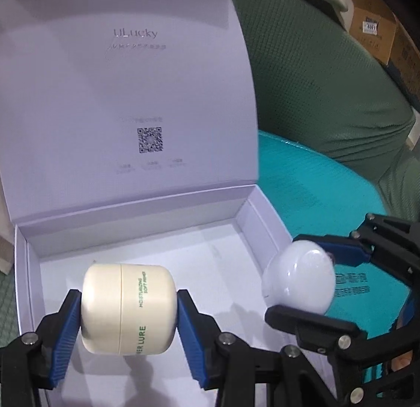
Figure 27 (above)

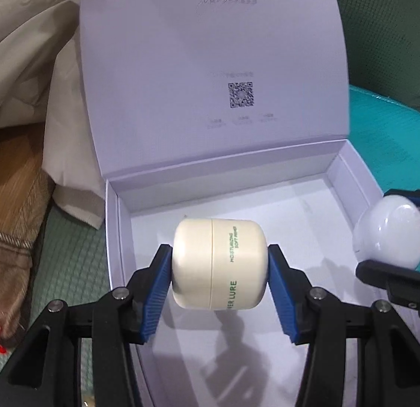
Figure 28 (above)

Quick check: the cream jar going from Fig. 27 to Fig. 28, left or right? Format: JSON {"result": "right"}
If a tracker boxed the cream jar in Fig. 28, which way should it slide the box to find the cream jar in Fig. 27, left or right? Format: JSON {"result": "left"}
